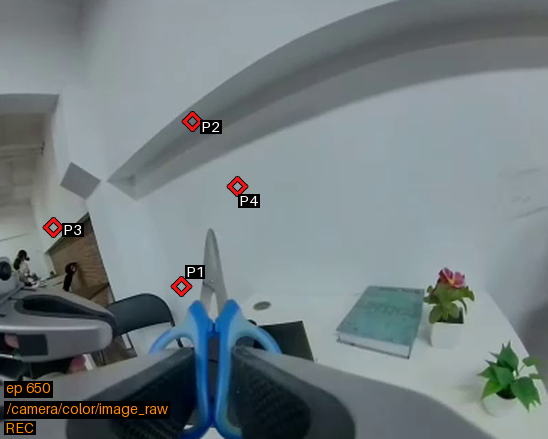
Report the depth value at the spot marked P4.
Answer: 0.760 metres
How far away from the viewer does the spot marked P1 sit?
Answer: 1.013 metres
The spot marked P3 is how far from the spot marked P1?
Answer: 2.810 metres
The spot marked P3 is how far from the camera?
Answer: 1.955 metres
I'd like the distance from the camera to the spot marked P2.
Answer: 0.698 metres
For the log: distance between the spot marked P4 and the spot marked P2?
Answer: 0.294 metres
